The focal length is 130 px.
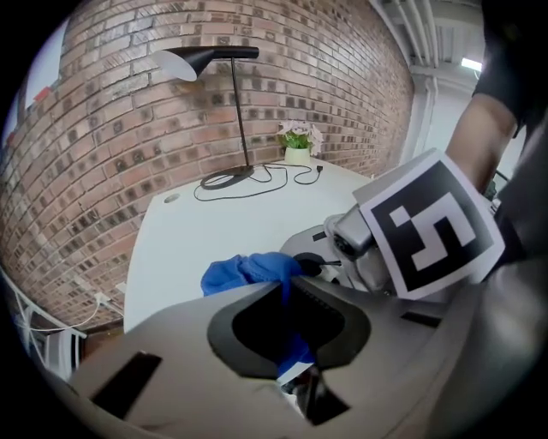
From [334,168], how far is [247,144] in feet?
1.332

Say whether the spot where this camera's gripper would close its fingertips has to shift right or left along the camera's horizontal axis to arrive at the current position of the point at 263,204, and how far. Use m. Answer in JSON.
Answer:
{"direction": "left", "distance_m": 0.060}

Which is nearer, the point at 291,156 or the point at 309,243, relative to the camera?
the point at 309,243

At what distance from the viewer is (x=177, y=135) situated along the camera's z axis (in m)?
0.332

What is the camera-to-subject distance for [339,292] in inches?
2.76

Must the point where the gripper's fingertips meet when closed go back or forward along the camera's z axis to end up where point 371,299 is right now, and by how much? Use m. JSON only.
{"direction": "back", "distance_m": 0.055}

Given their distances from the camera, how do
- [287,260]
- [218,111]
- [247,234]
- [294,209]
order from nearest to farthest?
[287,260] < [247,234] < [294,209] < [218,111]

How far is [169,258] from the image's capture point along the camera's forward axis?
18.4 centimetres

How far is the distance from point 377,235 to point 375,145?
1711 millimetres

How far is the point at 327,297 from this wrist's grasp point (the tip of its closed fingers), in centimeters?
4.7

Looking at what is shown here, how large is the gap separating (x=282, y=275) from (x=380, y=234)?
83 millimetres

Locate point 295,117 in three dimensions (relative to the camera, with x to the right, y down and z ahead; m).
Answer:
(0.058, -0.486, 0.552)

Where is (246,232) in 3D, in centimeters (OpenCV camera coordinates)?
(-7.4, 3.5, 24.4)

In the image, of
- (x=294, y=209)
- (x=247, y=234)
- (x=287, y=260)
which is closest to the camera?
(x=287, y=260)

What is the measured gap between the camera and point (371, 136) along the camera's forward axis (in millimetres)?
1054

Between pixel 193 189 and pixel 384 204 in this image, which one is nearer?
pixel 384 204

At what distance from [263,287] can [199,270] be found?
0.489 feet

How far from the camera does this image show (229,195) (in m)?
0.354

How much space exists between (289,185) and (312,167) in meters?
0.222

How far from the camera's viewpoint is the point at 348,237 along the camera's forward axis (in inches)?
2.95

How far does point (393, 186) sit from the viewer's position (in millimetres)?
63

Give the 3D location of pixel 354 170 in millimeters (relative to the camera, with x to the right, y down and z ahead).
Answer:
(712, -447, 1169)

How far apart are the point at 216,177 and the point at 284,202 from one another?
12.26 inches

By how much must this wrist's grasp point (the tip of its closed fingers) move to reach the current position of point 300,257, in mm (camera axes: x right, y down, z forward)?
(9, -11, 13)

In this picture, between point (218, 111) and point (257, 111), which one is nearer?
point (218, 111)

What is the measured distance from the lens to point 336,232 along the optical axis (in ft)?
0.275

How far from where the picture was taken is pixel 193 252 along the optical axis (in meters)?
0.200
